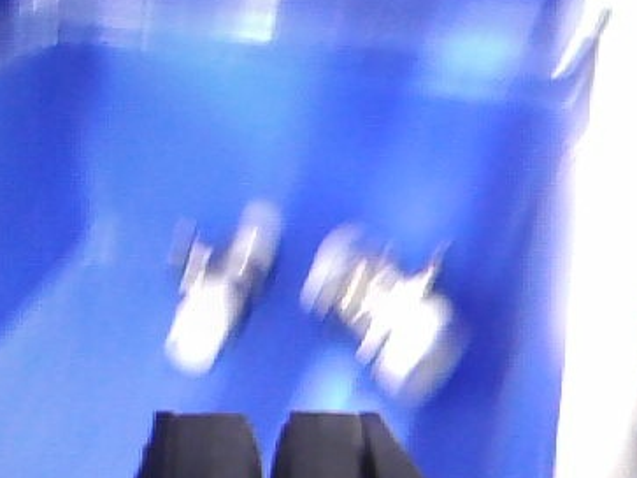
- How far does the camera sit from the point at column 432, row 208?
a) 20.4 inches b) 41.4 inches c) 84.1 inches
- a
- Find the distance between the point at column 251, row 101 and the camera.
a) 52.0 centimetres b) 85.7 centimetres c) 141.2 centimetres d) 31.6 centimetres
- a
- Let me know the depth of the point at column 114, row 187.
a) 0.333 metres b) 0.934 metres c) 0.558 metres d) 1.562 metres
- c
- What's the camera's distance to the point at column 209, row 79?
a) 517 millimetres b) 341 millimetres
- a
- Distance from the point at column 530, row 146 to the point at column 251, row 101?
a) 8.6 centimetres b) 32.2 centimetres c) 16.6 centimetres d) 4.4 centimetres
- c
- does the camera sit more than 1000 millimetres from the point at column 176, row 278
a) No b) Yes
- a
